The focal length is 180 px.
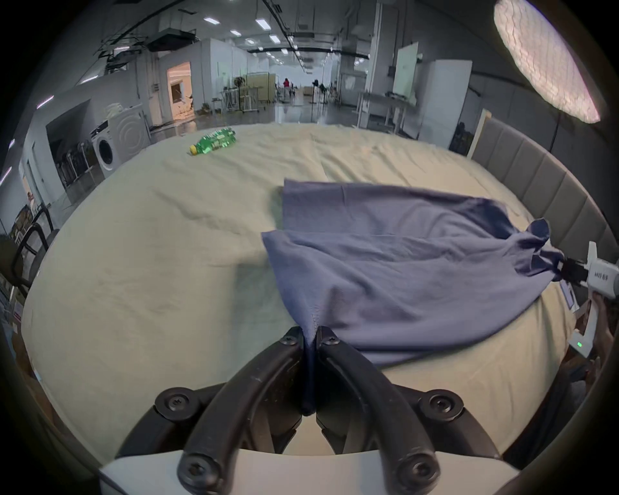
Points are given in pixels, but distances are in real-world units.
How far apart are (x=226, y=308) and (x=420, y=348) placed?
0.193 metres

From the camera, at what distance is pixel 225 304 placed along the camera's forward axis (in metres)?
0.165

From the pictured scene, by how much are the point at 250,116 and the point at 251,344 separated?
15.774ft

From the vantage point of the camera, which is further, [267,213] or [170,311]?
[267,213]

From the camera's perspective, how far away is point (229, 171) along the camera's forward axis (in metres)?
0.351

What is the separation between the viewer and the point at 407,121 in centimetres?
297.7

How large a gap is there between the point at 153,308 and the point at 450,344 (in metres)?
0.316

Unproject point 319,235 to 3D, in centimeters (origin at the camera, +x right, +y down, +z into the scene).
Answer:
(1.2, -1.5, 21.8)

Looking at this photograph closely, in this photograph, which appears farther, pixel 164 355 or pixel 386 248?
pixel 386 248

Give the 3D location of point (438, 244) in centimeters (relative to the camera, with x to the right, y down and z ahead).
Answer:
(17.2, -0.5, 20.8)

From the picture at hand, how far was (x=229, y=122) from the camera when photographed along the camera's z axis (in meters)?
3.132

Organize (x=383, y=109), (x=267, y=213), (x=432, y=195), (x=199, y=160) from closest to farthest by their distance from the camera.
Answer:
(x=267, y=213)
(x=432, y=195)
(x=199, y=160)
(x=383, y=109)

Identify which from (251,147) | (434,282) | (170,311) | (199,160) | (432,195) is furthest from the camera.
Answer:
(251,147)

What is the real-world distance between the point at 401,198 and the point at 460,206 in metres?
0.165

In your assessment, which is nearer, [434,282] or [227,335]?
[227,335]

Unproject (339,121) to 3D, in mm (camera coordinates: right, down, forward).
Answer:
(639, -2728, 3320)

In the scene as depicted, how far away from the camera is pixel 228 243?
8.53 inches

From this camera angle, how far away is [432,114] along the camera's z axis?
7.007 ft

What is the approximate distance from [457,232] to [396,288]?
0.193 metres

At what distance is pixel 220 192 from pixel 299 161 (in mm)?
195

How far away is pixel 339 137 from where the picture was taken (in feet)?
1.904

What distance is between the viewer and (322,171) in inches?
14.35

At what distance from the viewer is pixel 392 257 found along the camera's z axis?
19.5 cm
